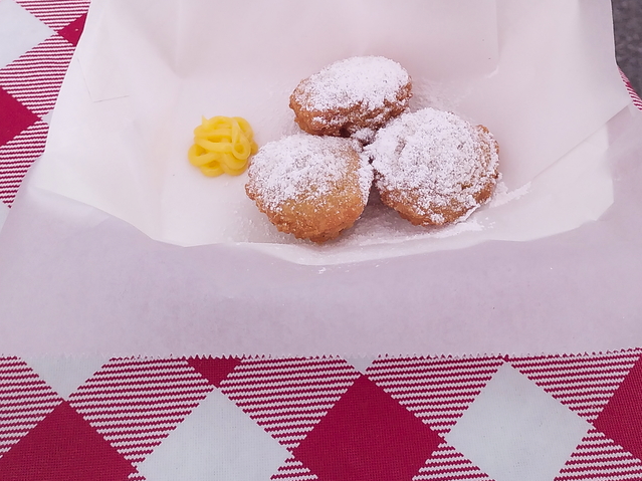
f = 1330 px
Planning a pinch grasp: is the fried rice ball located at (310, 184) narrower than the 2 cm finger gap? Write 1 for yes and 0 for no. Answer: 0
